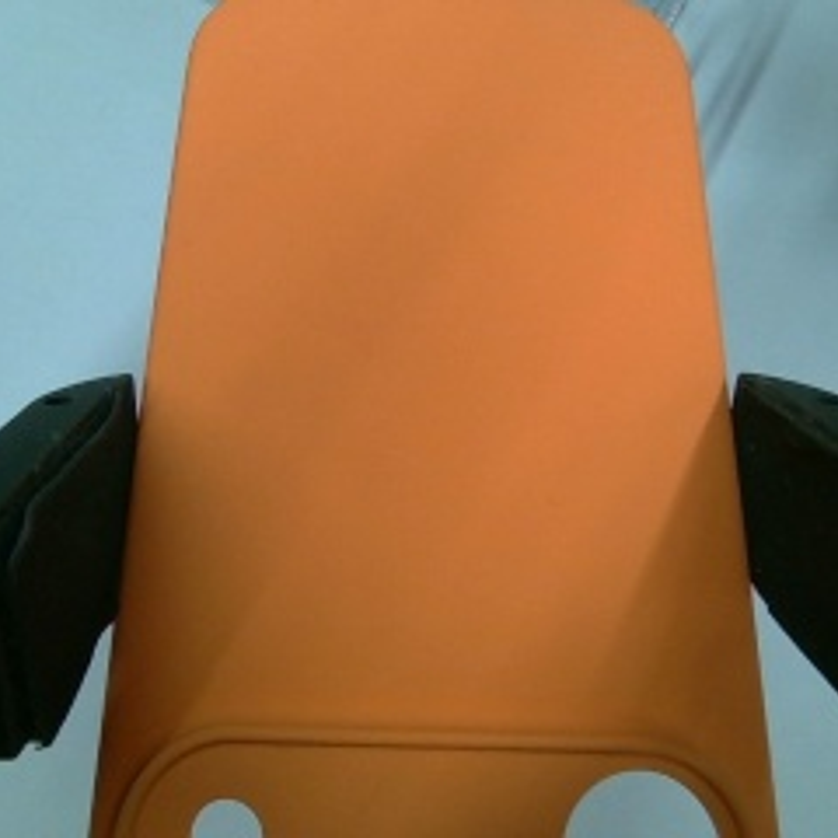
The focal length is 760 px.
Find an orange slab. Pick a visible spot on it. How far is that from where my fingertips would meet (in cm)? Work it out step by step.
Where the fingertips would meet: at (451, 432), depth: about 11.2 cm
Orange slab: at (431, 434), depth: about 8.6 cm
Forward = object depth - fingertip depth = 8.6 - 11.2 = -2.6 cm
Right of the fingertips: about -0.5 cm
Down from the fingertips: about 0.0 cm
Distance = sqrt(forward^2 + right^2 + down^2) = sqrt((-2.6)^2 + (-0.5)^2 + 0.0^2) = 2.6 cm
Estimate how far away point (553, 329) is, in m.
0.09
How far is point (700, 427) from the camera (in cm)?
8.9
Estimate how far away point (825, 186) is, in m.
0.27
